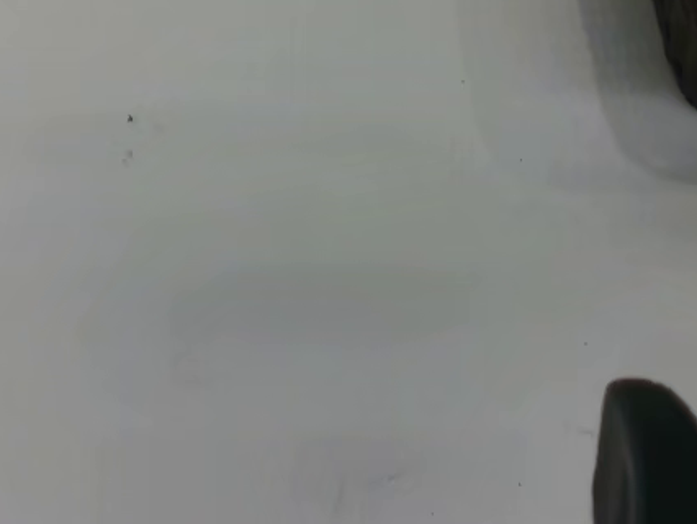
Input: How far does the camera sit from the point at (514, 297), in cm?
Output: It's roughly 46.2 cm from the lens.
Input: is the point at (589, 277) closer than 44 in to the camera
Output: yes
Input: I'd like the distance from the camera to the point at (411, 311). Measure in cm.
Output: The depth is 45.7 cm.
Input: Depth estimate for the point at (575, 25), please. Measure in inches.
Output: The depth is 20.6 in.
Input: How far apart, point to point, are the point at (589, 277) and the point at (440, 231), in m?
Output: 0.072 m or so.
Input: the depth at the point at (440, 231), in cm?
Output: Somewhere near 47.4 cm.
